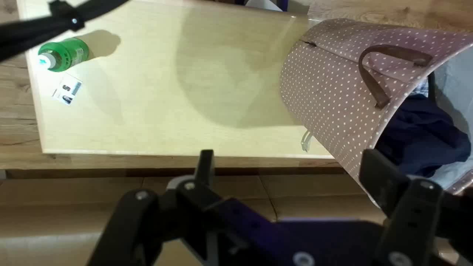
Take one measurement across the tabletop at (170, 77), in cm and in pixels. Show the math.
Physical size ≈ 73.9 cm
Endpoints: (29, 75), (278, 79)
Size in the image = √((278 − 29)² + (79 − 75)²) = 249 px
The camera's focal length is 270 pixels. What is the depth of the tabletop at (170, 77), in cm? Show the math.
Depth = focal length × physical size / size in the image = 270 × 73.9 / 249 = 80.1 cm
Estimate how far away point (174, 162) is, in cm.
143.1
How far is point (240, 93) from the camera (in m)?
0.90
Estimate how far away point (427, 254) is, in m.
0.07
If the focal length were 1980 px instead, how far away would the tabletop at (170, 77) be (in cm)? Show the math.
Depth = focal length × physical size / size in the image = 1980 × 73.9 / 249 = 587.6 cm
